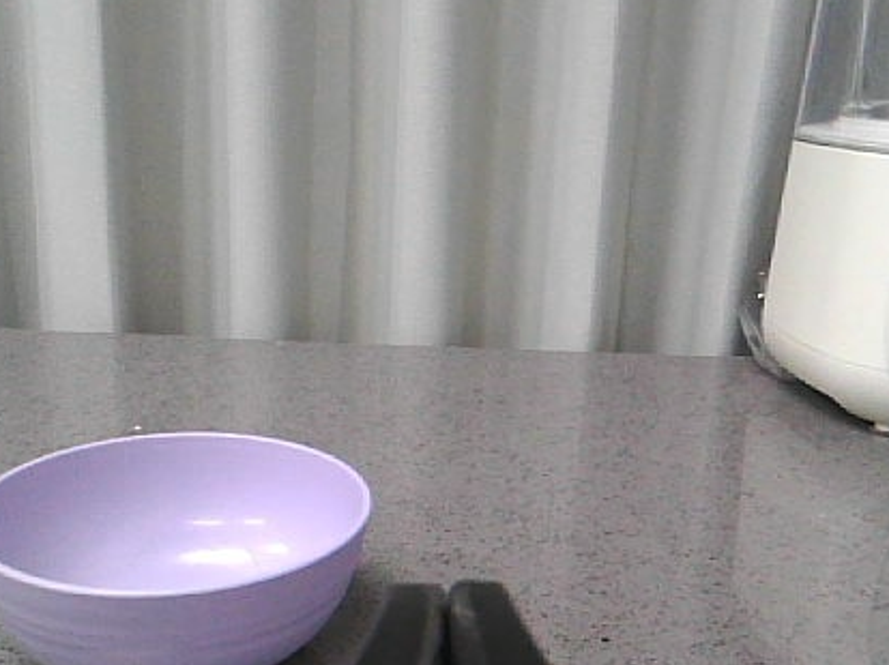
Input: Does the end effector need a leftward or rightward shift to align with the bowl? Tell me briefly.
Output: Left, that's it.
Input: How far must the end effector move forward until its tips are level with the bowl? A rough figure will do. Tell me briefly.
Output: About 26cm along the axis.
